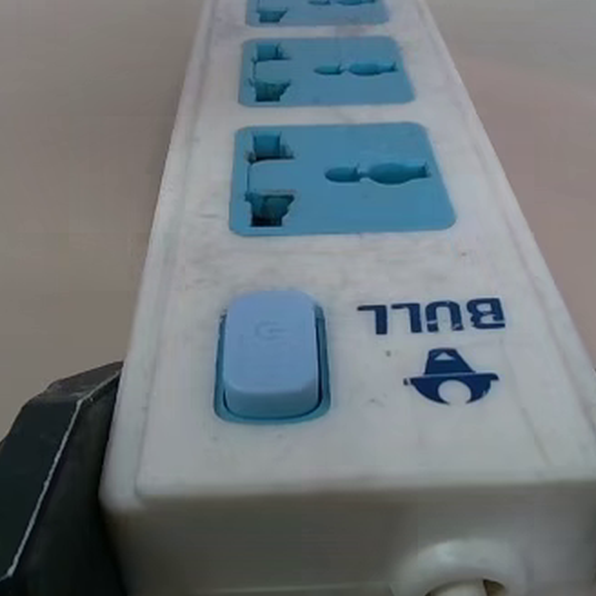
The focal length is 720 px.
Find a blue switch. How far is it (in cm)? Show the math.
Position in the image: (268, 353)
Endpoints: (218, 356), (324, 356)
Apparent size = 324 − 218 = 106 px
True size ≈ 1.1 cm
Distance from the camera = focal length × true size / apparent size = 720 × 1.1 / 106 = 7.5 cm
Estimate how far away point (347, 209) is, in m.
0.10
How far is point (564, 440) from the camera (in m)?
0.07
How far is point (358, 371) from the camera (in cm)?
8.0
